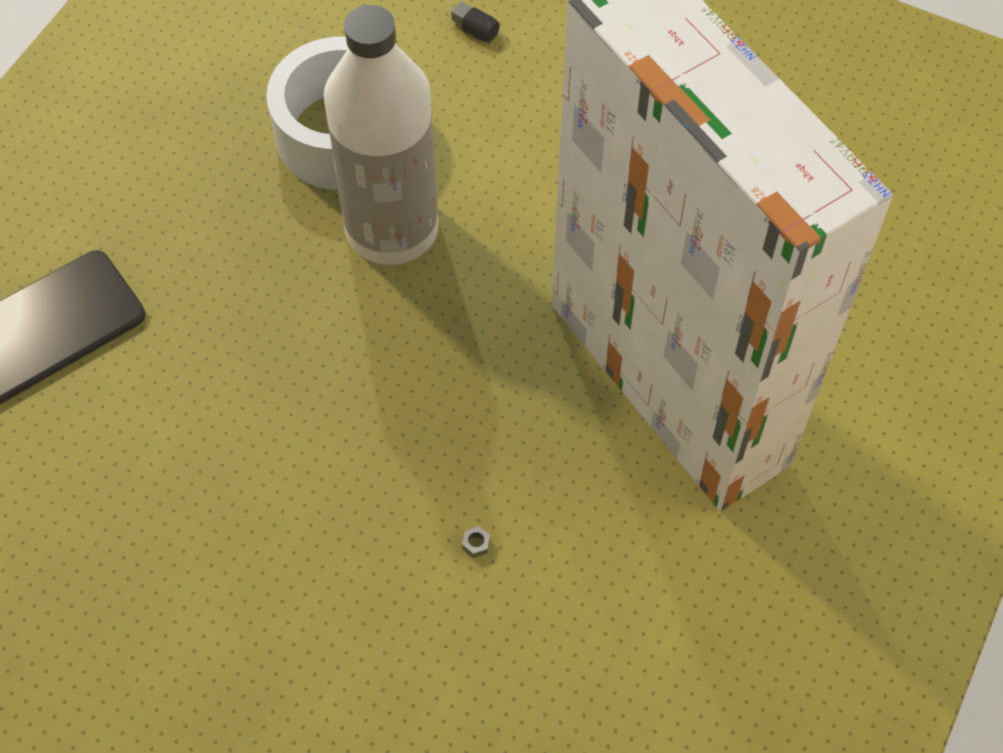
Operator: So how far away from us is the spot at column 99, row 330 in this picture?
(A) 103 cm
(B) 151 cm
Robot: (A) 103 cm
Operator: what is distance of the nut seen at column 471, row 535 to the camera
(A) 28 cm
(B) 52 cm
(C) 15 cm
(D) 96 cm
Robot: (D) 96 cm
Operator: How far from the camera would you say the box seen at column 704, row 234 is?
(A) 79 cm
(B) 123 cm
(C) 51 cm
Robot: (A) 79 cm
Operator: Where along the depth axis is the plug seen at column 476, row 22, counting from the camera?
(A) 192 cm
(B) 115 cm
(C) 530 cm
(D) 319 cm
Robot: (B) 115 cm
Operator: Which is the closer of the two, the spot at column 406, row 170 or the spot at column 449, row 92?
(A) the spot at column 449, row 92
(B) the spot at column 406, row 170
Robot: (B) the spot at column 406, row 170
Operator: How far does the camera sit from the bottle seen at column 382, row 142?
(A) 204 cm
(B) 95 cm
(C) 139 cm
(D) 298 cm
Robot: (B) 95 cm
